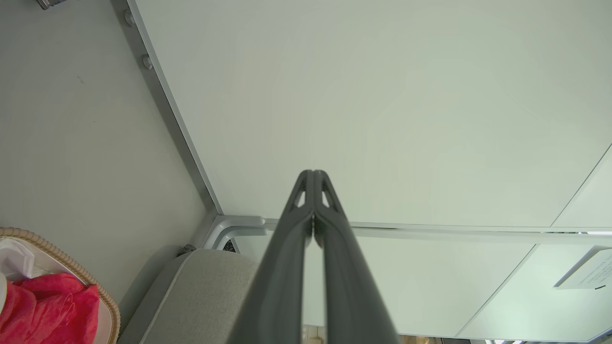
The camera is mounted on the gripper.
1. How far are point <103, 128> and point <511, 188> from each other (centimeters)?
I get 96.2 centimeters.
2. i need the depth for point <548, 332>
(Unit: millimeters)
That's 985 millimeters.
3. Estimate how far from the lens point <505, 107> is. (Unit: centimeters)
Point <505, 107> sits about 46.8 centimeters away.
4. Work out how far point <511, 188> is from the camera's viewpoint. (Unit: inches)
I'd say 22.7 inches.
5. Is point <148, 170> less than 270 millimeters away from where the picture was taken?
No.
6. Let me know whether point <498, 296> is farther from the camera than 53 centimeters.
Yes.
